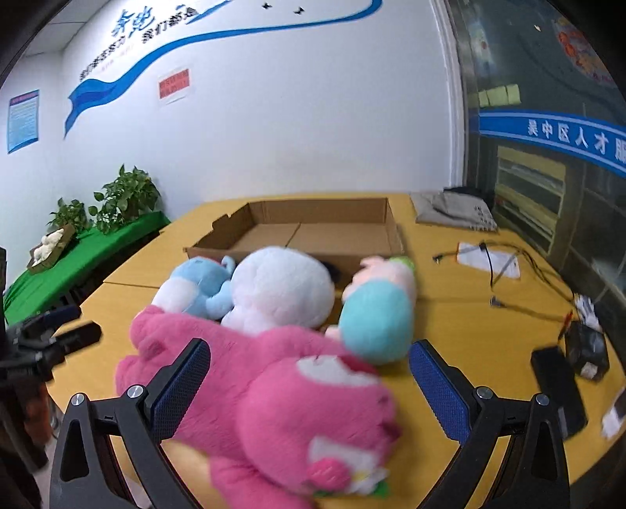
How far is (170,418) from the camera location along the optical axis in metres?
0.06

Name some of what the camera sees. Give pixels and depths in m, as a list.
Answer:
- shallow cardboard box (313, 231): 0.688 m
- white plush (281, 289): 0.302 m
- small teal-and-pink plush (375, 317): 0.258 m
- grey pouch (450, 212): 0.687 m
- blue plush (199, 286): 0.375 m
- big pink plush bear (274, 399): 0.162 m

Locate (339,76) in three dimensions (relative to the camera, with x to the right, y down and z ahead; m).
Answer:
(0.128, -0.851, 0.794)

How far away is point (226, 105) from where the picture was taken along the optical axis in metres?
0.92

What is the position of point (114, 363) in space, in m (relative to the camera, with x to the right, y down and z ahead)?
(-0.368, 0.176, 0.313)

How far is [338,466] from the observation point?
0.11 meters

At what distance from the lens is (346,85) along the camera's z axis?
32.06 inches

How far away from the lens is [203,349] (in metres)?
0.10

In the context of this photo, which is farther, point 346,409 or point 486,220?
point 486,220

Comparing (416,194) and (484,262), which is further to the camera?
(416,194)

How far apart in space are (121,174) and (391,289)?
63.50 inches

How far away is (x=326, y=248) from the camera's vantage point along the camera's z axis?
59.7cm

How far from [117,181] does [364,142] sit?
143.8 centimetres

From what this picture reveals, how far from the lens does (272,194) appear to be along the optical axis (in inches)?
45.42

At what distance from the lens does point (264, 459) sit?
0.14 meters

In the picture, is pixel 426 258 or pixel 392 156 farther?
pixel 392 156

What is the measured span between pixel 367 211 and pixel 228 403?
0.64 m

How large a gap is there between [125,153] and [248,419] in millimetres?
1748
